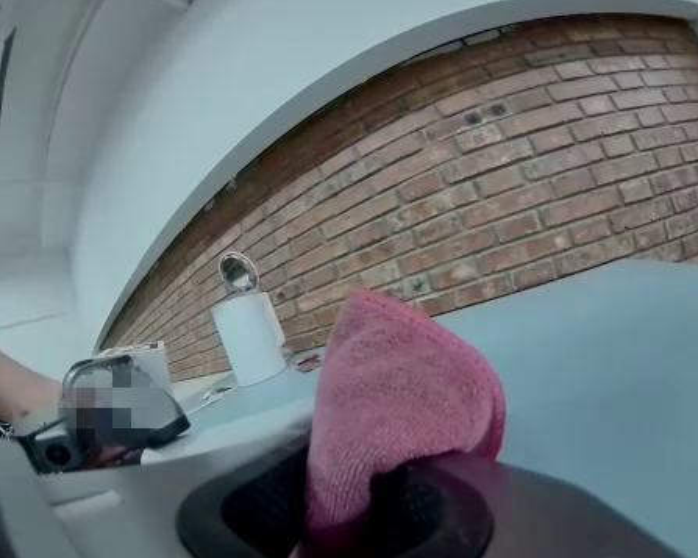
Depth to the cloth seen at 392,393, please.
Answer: 3.0 inches
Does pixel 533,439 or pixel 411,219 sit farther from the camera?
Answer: Pixel 411,219
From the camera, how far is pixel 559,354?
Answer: 7.3 inches
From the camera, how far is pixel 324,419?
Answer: 3.0 inches
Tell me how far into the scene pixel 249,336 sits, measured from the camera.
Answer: 21.0 inches
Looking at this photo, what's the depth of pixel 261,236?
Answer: 30.7 inches
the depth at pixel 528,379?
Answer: 6.8 inches
